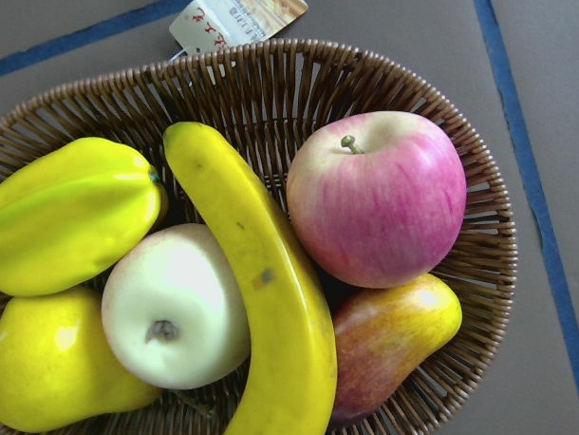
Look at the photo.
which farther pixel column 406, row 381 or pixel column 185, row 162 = Pixel column 406, row 381.
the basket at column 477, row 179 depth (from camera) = 0.221 m.
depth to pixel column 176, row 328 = 0.196 m.
